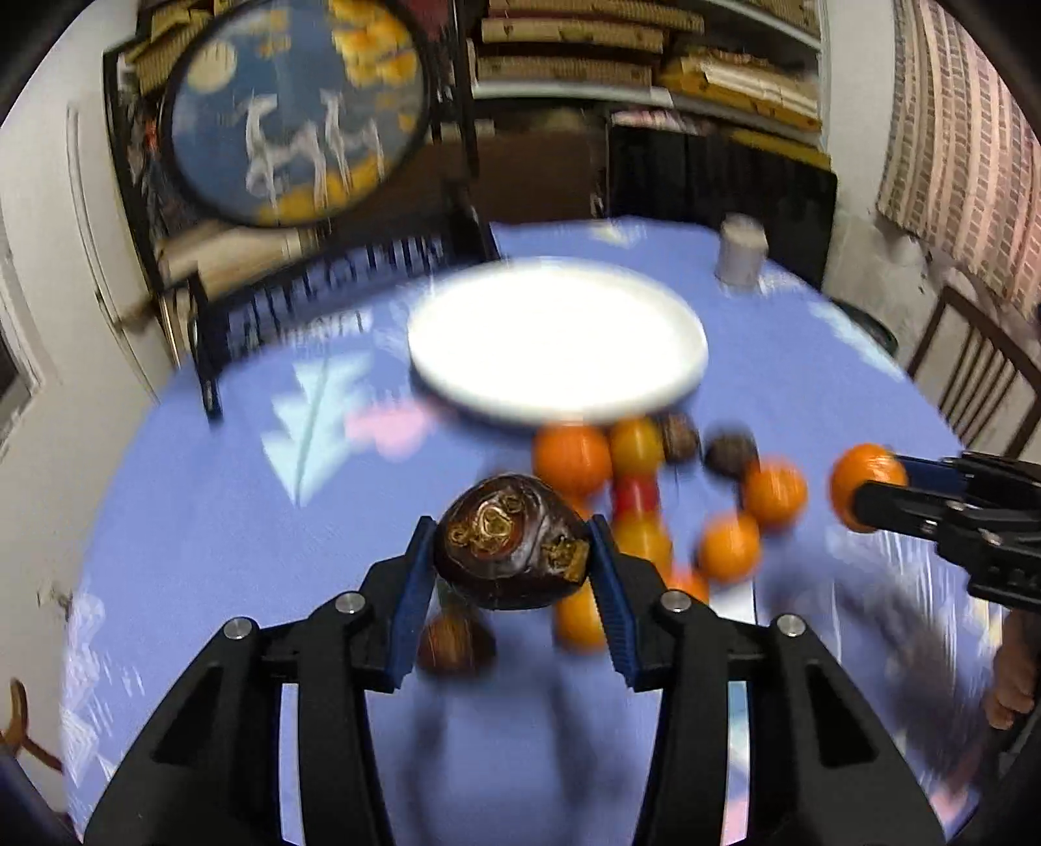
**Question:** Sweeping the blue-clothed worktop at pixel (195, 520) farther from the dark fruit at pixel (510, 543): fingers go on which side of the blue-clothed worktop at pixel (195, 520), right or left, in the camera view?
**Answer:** Right.

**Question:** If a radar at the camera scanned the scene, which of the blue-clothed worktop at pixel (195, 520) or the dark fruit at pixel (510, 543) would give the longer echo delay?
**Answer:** The blue-clothed worktop.

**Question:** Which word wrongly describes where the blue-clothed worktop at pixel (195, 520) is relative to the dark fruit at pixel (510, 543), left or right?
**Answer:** Right.

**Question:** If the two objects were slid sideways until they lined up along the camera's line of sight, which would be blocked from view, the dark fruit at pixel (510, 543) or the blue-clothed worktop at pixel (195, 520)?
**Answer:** The blue-clothed worktop.

